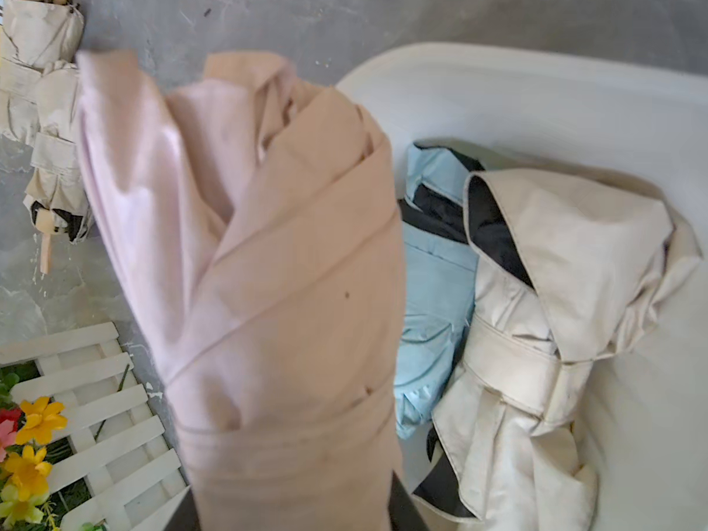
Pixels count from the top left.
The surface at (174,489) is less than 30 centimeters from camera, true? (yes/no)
no
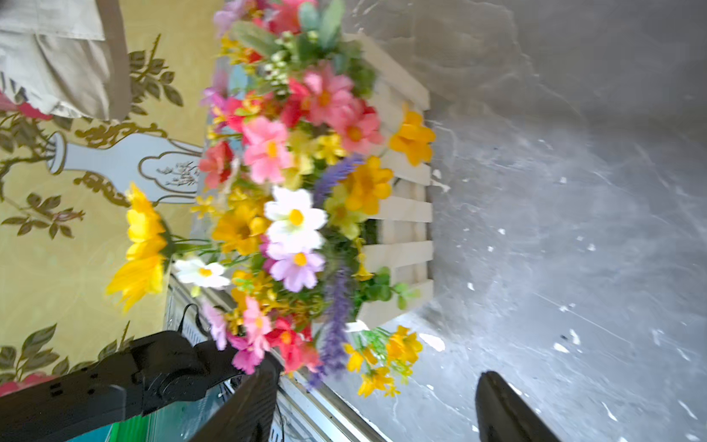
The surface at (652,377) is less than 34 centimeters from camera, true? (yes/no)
yes
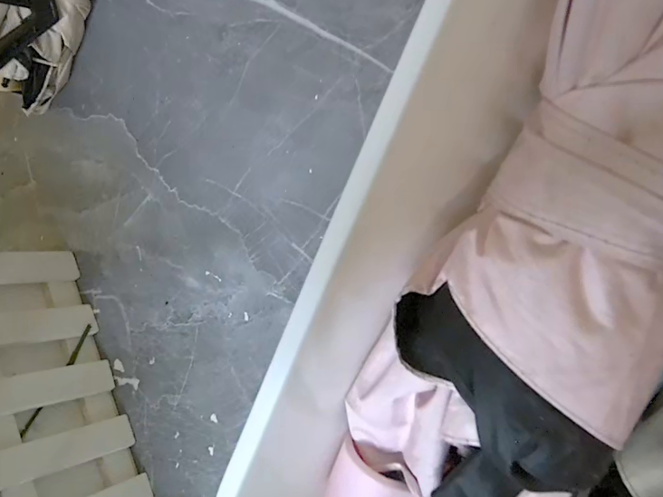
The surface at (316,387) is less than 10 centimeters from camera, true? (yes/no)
no
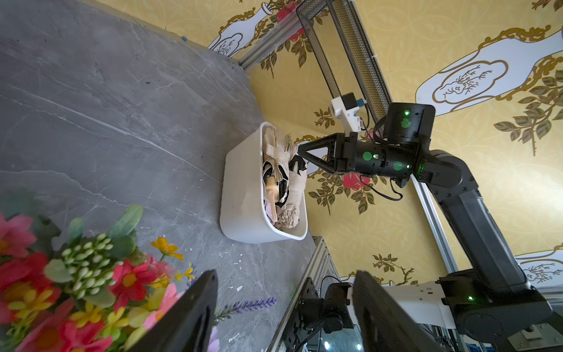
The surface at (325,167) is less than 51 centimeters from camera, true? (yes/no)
yes
